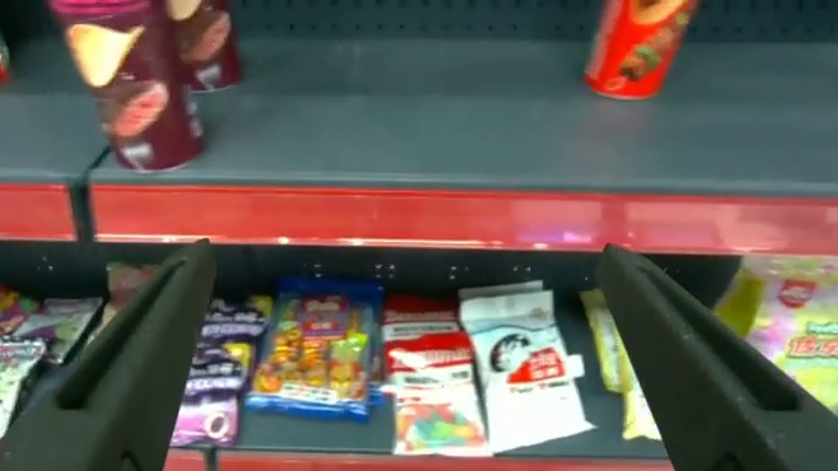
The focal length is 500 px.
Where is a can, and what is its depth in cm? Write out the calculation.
Position in the image: (643, 24)
Opposite edges: (597, 33), (673, 54)
Size in the image = √((673 − 597)² + (54 − 33)²) = 79 px
Physical size ≈ 6.6 cm
Depth = focal length × physical size / size in the image = 500 × 6.6 / 79 = 41.8 cm
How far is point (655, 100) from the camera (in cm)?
44.0
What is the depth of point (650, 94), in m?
0.45
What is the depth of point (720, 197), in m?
0.34
